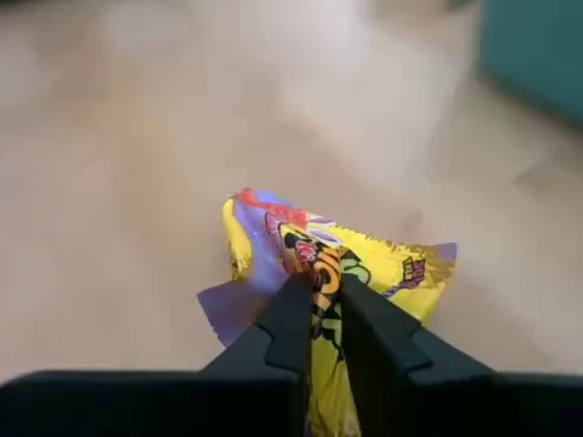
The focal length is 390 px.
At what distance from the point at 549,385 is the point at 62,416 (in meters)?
0.044

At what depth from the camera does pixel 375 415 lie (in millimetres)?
71

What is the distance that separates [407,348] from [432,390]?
1.4cm

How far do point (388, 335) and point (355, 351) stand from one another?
0.046 feet

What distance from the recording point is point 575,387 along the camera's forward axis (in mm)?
35

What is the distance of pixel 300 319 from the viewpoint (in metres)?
0.077

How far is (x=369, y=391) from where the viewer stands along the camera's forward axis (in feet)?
0.243

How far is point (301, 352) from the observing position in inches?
2.55

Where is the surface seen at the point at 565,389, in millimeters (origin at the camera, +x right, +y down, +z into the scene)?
(25, 15, 35)

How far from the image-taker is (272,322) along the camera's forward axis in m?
0.075

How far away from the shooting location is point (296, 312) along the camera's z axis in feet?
0.262

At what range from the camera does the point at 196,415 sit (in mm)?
35

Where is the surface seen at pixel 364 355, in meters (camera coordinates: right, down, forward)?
(0.014, 0.027, 0.077)

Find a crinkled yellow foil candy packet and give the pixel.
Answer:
(324, 266)
